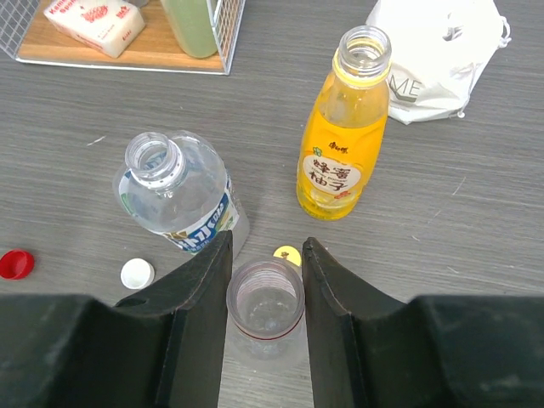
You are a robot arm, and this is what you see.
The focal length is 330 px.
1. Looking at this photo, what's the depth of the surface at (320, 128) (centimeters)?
22.2
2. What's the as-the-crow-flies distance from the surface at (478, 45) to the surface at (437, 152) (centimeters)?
11.5
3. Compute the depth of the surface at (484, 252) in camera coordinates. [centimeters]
34.4
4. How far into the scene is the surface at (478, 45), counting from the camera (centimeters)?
31.2
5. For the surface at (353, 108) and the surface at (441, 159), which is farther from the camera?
surface at (441, 159)
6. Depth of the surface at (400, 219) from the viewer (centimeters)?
36.0
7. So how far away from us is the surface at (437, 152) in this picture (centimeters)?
38.3
